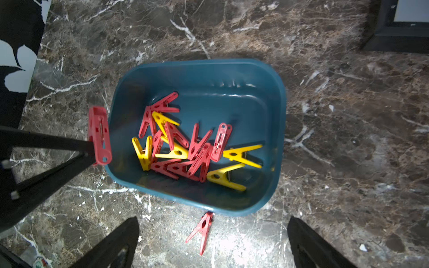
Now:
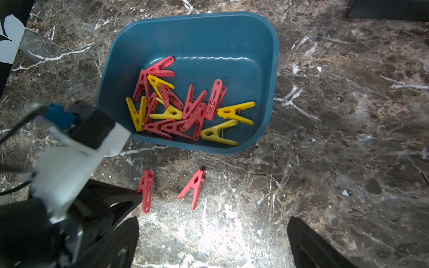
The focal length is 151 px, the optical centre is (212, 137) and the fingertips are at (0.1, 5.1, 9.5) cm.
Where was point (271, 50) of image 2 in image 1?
[278, 98]
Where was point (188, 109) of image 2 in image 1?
[193, 150]
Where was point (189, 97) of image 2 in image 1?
[194, 137]
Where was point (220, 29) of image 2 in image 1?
[224, 73]
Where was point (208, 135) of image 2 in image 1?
[215, 179]
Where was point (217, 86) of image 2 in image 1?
[222, 129]
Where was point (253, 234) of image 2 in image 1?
out of view
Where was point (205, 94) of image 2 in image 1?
[210, 133]
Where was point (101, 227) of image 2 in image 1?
out of view
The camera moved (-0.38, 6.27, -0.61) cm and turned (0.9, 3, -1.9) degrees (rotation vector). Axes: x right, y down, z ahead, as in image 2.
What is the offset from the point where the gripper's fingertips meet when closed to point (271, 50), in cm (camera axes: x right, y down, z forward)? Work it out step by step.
Same point in image 1: (278, 98)
Lens distortion: small
Corrected for the turn = (278, 98) rotated by (-0.9, -3, 1.9) degrees = (270, 103)
Parallax in y = 103 − 50 = 53 px
Pixels from centre = 103 − 137 = -34 px
Depth = (focal length × move down − pixels from centre × move ahead) / parallax = (151 × 6.27 − (-34) × (-0.61)) / 53 = (946.77 − 20.74) / 53 = 926.03 / 53 = 17.5 cm
Right of the camera ≈ 6.9 cm
Down from the camera ≈ -9.4 cm
From the fingertips = (right, down, depth) − fingertips = (6.9, -9.4, 17.5) − (0.1, 5.1, 9.5) = (6.8, -14.5, 8.0) cm
Would the fingertips close on that exact spot? no
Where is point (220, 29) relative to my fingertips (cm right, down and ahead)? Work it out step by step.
Same point in image 1: (224, 73)
Lens distortion: small
Corrected for the turn = (224, 73) rotated by (-0.9, -3, 1.9) degrees = (218, 76)
Parallax in y = 76 − 29 = 47 px
Pixels from centre = 76 − 137 = -61 px
Depth = (focal length × move down − pixels from centre × move ahead) / parallax = (151 × 6.27 − (-61) × (-0.61)) / 47 = (946.77 − 37.21) / 47 = 909.56 / 47 = 19.4 cm
Right of the camera ≈ 1.1 cm
Down from the camera ≈ -13.0 cm
From the fingertips = (right, down, depth) − fingertips = (1.1, -13.0, 19.4) − (0.1, 5.1, 9.5) = (1.0, -18.1, 9.9) cm
Would the fingertips close on that exact spot? no
